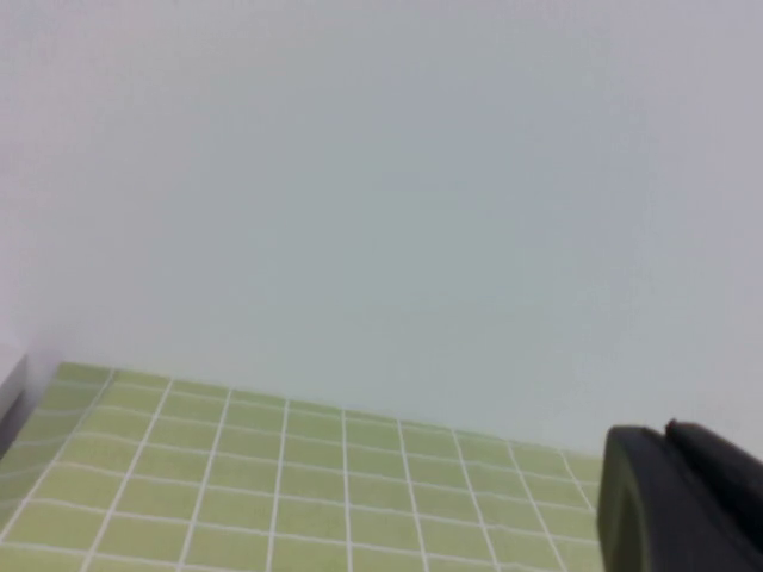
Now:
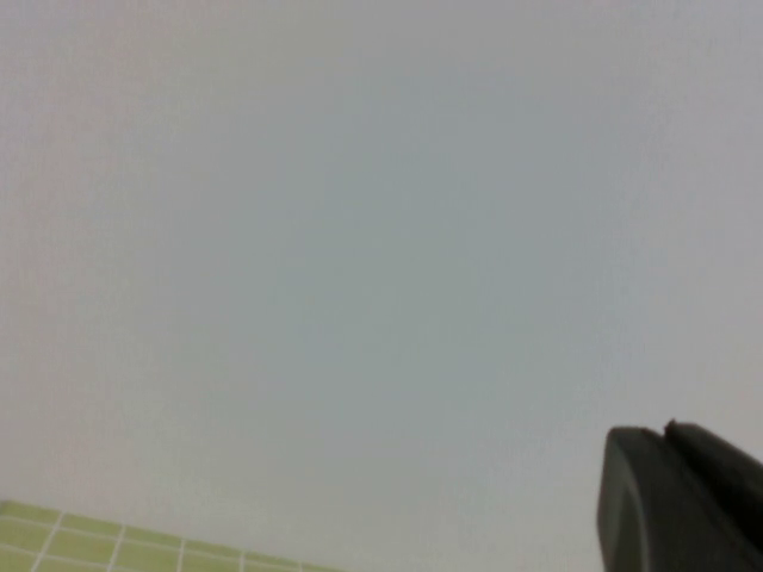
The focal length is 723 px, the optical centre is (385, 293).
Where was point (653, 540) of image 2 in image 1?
on the gripper
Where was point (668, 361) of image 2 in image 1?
out of view
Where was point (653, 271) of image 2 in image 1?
out of view
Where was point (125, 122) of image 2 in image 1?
out of view
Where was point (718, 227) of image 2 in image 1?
out of view
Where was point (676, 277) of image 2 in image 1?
out of view
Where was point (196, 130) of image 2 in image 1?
out of view
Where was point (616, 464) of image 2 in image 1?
on the gripper
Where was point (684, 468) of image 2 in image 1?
on the gripper
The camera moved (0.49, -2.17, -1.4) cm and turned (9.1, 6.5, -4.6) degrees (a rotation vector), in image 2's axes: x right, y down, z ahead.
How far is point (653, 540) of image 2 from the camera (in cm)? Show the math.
Match in image 1: it moves with the camera, so can't triangulate
Estimated depth ~ 8.4 cm
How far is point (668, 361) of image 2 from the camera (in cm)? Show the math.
Match in image 1: out of view, so can't triangulate
Estimated depth ~ 52.2 cm
